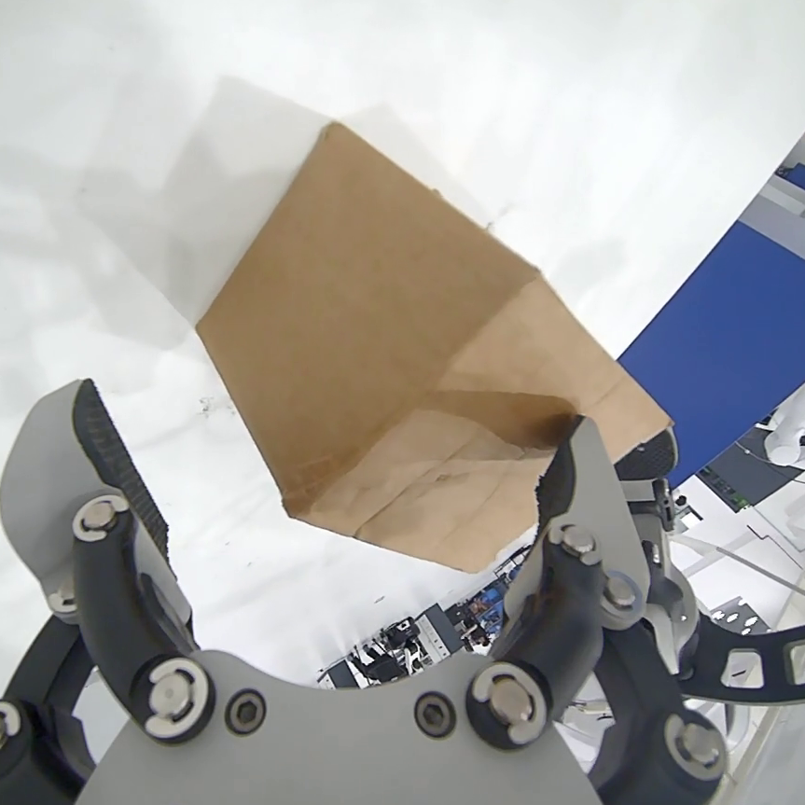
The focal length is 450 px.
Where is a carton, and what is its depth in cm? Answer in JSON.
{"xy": [390, 339], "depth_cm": 10.5}
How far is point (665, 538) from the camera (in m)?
0.197
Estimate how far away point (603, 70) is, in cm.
16.4
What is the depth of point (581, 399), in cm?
11.5
